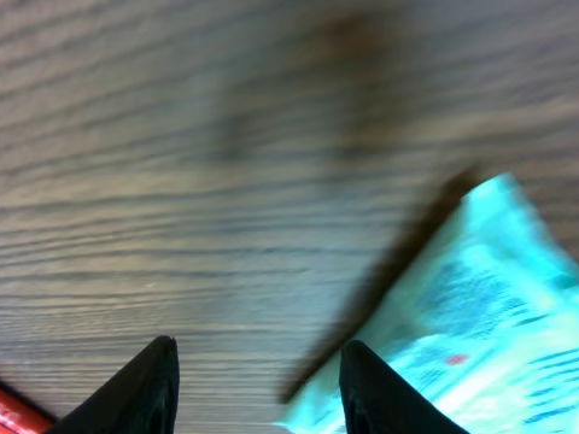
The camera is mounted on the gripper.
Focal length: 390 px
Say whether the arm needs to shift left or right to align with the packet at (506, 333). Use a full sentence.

The side of the gripper that the packet at (506, 333) is on is the right.

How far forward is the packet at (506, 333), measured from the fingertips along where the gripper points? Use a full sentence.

Looking down the gripper's axis, the fingertips are behind the packet at (506, 333) by 25 mm.

